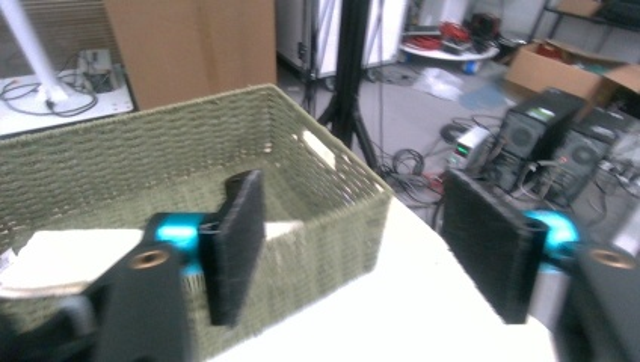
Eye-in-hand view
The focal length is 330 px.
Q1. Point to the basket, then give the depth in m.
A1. (153, 172), 0.44m

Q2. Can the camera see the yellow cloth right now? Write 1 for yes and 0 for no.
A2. 0

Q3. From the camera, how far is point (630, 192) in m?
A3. about 1.52m

